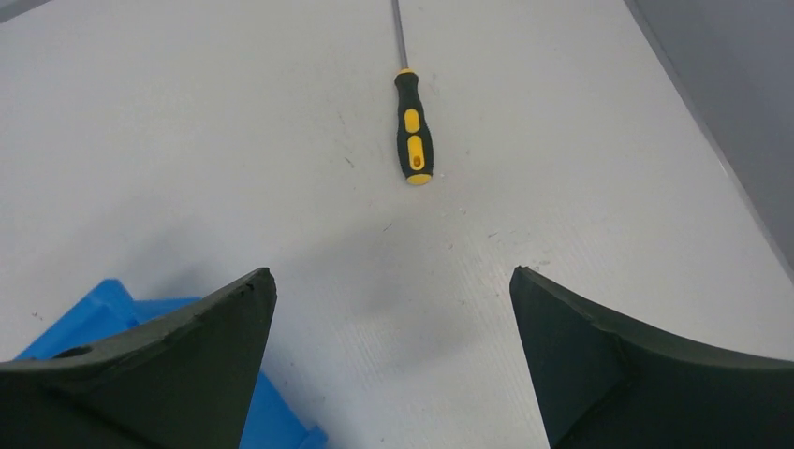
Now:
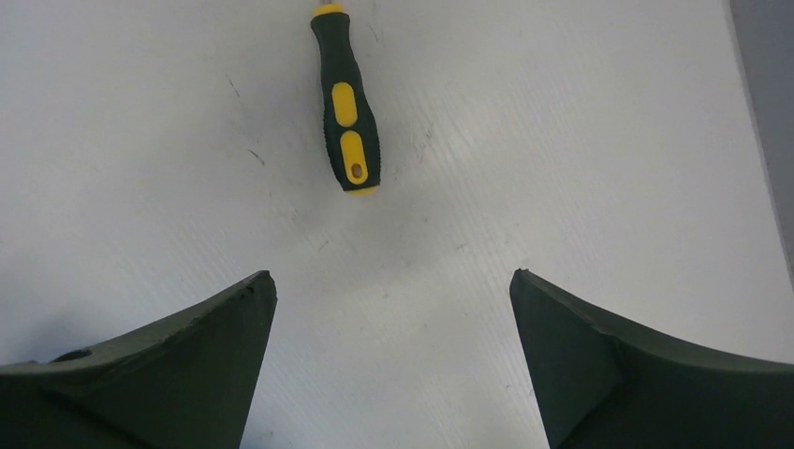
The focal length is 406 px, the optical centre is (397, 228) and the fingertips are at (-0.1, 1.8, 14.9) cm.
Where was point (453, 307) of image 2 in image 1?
[486, 288]
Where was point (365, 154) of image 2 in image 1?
[423, 151]
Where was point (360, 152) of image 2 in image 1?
[420, 149]
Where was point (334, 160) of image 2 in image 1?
[402, 157]
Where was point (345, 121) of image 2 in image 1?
[411, 129]
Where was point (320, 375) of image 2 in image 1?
[371, 343]
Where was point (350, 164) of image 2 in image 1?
[413, 156]
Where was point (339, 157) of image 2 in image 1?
[405, 153]
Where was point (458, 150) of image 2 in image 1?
[489, 162]
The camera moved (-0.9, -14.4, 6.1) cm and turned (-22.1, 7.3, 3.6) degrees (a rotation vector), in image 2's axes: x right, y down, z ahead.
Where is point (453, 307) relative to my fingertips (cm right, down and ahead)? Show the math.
Match in image 1: (486, 288)
Lens distortion: small
Corrected for the turn = (486, 288) rotated by (22.1, -7.3, -3.6) degrees = (432, 125)
Shift in y = 125 − 307 = -182 px
Pixels from centre = 125 − 228 = -103 px
Depth = (focal length × move down − pixels from centre × move ahead) / shift = (406 × (-14.4) − (-103) × 6.1) / (-182) = (-5846.4 − (-628.3)) / (-182) = -5218.1 / (-182) = 28.7 cm
Right of the camera = (x − centre x) × depth / focal length = (453 − 397) × 28.7 / 406 = 4.0 cm
Down from the camera = (y − centre y) × depth / focal length = (307 − 228) × 28.7 / 406 = 5.6 cm
From the fingertips = (right, down, depth) − fingertips = (4.0, 5.6, 28.7) − (-0.1, 1.8, 14.9) = (4.1, 3.8, 13.8) cm
Between the fingers? no
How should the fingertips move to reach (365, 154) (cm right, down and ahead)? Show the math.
Match in image 1: (423, 151)
Lens distortion: small
Corrected for the turn = (423, 151) rotated by (22.1, -7.3, -3.6) degrees = (359, -34)
Shift in y = -34 − 154 = -188 px
Pixels from centre = -34 − 228 = -262 px
Depth = (focal length × move down − pixels from centre × move ahead) / shift = (406 × (-14.4) − (-262) × 6.1) / (-188) = (-5846.4 − (-1598.2)) / (-188) = -4248.2 / (-188) = 22.6 cm
Right of the camera = (x − centre x) × depth / focal length = (365 − 397) × 22.6 / 406 = -1.8 cm
Down from the camera = (y − centre y) × depth / focal length = (154 − 228) × 22.6 / 406 = -4.1 cm
From the fingertips = (right, down, depth) − fingertips = (-1.8, -4.1, 22.6) − (-0.1, 1.8, 14.9) = (-1.7, -5.9, 7.7) cm
Between the fingers? no
